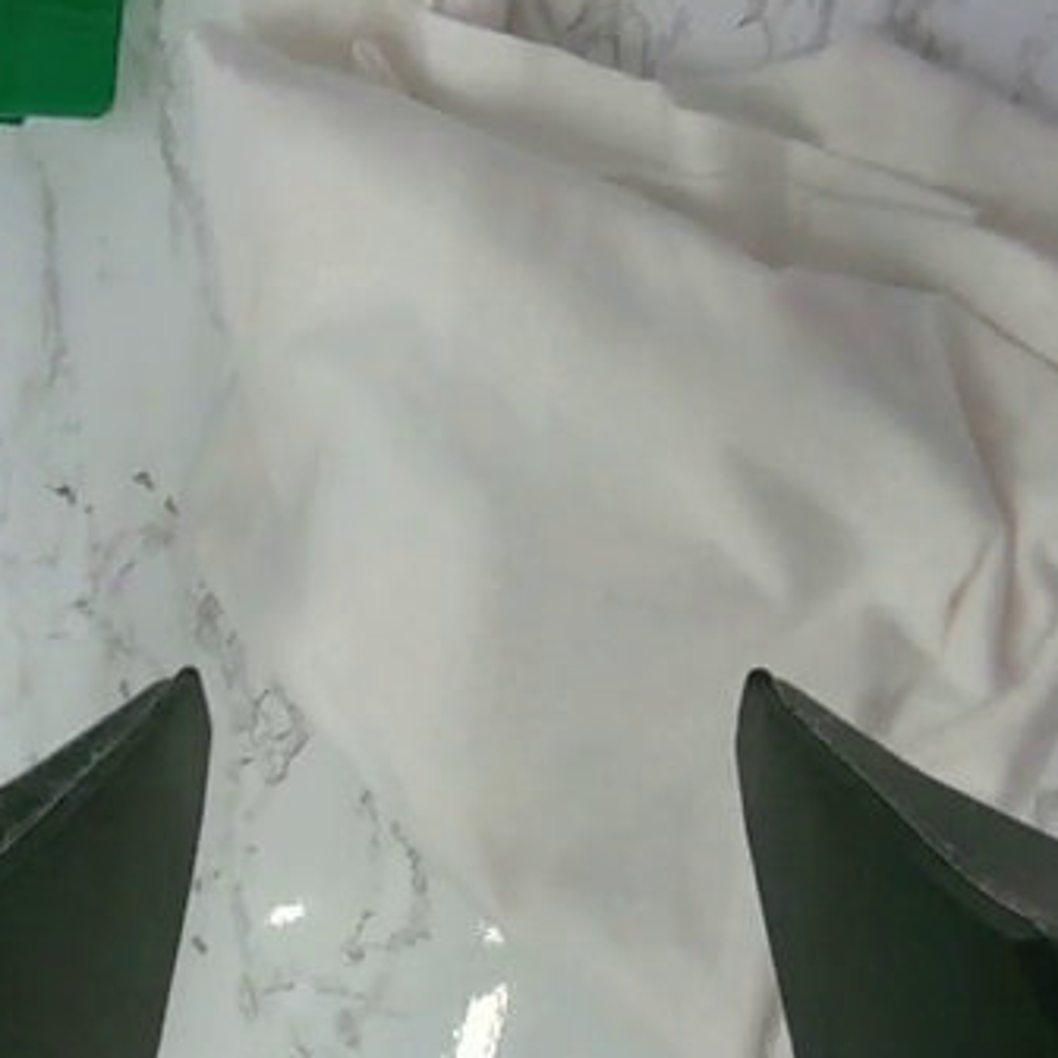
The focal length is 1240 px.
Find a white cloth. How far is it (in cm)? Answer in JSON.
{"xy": [817, 366], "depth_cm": 23.4}
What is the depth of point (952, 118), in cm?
23.7
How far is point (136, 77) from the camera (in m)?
0.438
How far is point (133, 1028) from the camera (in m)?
0.118
